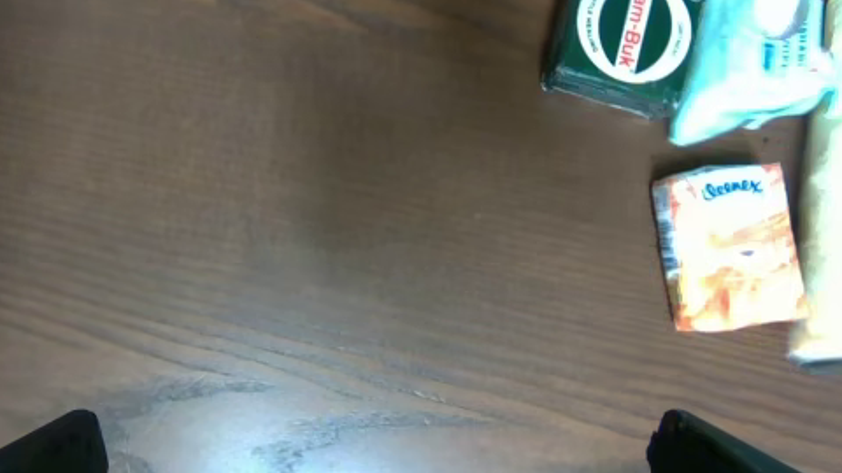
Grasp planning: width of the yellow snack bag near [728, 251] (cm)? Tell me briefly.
Just about 5.7 cm.
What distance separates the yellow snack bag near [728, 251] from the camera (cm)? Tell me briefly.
Close to 25.7 cm.
